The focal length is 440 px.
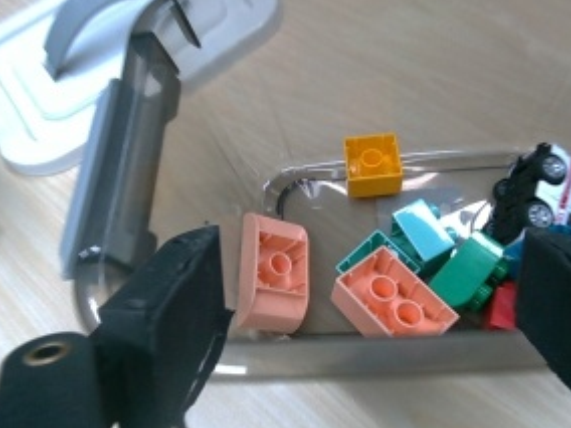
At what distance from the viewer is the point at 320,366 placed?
0.360 feet

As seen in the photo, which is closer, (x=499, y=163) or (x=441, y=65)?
(x=499, y=163)

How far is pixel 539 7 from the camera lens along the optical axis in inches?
12.35

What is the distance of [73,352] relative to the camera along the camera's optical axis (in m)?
0.07

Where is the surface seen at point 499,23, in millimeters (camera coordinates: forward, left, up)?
(314, -160, 143)

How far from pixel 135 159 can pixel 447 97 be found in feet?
0.72

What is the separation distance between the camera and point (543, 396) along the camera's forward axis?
204 mm

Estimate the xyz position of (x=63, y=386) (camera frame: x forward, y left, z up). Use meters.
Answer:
(0.061, 0.029, -0.023)

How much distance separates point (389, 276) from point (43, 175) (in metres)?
0.26

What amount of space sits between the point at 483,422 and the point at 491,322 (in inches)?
2.21

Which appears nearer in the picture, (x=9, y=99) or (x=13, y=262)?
(x=13, y=262)

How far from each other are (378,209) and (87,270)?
174 mm

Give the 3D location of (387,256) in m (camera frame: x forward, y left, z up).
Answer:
(0.211, -0.050, -0.021)

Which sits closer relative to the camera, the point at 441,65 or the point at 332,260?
the point at 332,260

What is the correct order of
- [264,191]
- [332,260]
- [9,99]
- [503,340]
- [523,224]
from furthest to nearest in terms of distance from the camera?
[9,99] > [264,191] > [332,260] > [523,224] > [503,340]

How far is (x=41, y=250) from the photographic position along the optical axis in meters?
0.30

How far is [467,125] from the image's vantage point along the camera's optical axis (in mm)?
280

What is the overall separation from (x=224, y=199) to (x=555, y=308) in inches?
9.11

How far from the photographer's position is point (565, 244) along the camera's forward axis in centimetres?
8.3

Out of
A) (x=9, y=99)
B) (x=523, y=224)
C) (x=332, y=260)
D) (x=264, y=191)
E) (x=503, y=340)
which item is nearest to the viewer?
(x=503, y=340)

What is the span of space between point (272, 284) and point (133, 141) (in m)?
0.10

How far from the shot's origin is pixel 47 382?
0.06 meters

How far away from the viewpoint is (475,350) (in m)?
0.10
